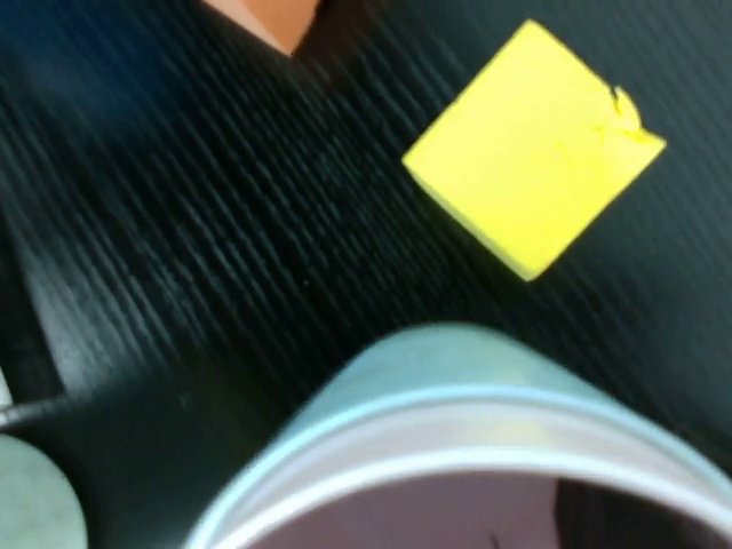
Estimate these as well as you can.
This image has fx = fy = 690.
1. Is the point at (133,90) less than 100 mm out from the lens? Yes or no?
No.
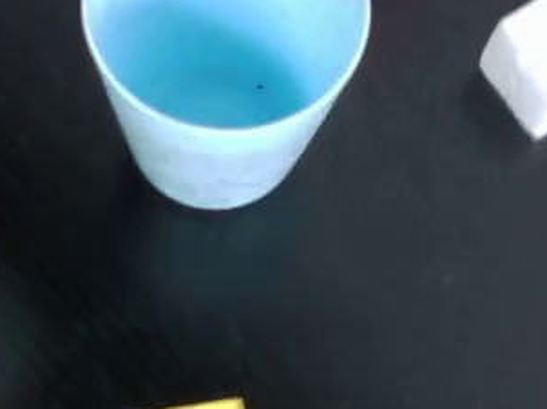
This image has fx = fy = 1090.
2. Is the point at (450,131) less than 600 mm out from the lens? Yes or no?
Yes.
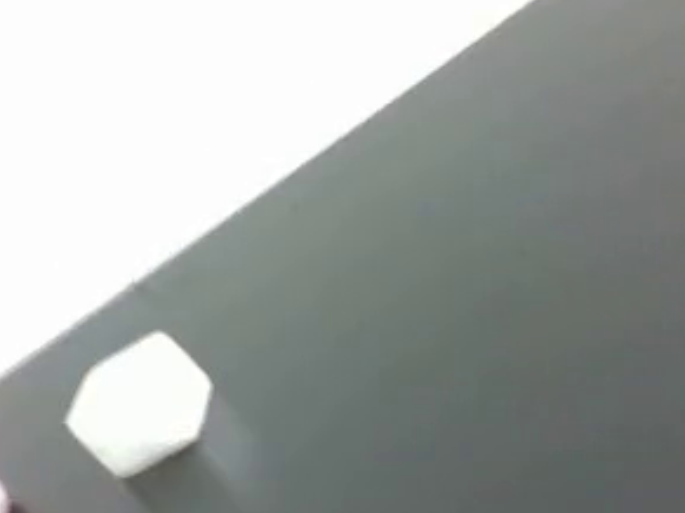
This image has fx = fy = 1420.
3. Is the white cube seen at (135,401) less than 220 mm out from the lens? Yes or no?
No.
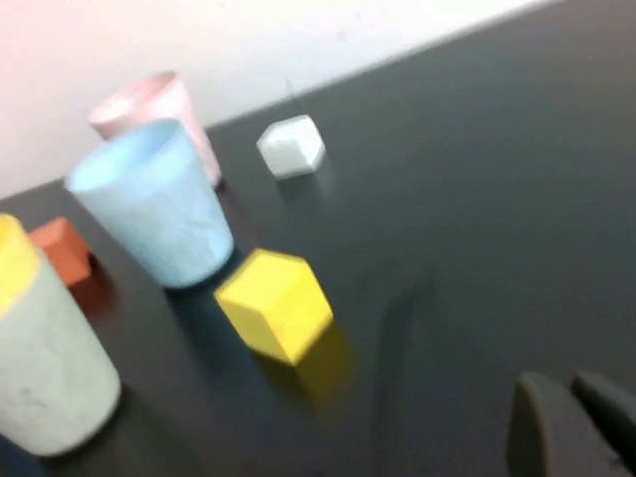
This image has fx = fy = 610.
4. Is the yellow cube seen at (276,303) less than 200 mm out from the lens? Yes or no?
No.
